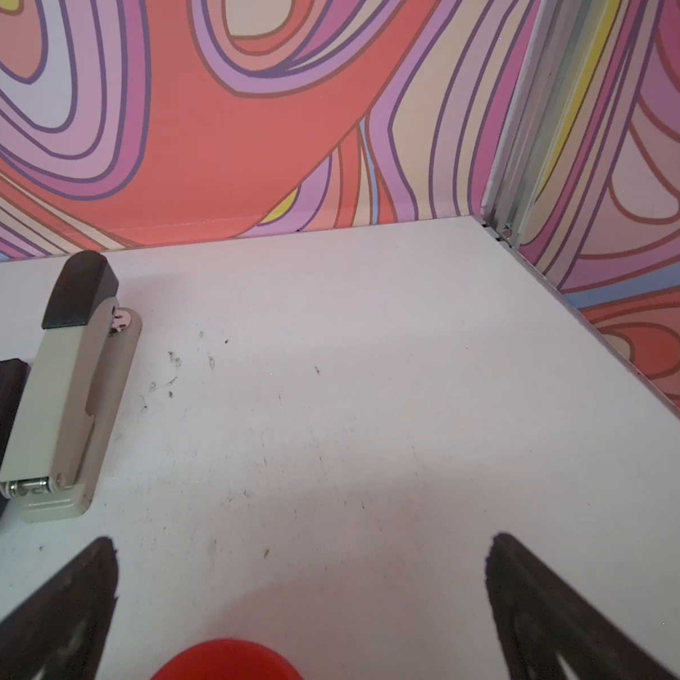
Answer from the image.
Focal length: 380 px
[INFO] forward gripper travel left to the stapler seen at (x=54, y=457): 7.3 centimetres
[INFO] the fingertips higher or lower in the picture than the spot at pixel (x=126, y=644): higher
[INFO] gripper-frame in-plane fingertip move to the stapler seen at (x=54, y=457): left by 11.9 centimetres; down by 3.8 centimetres
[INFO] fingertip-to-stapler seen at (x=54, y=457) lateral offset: left by 11.9 centimetres
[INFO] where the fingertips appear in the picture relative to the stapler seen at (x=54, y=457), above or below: below
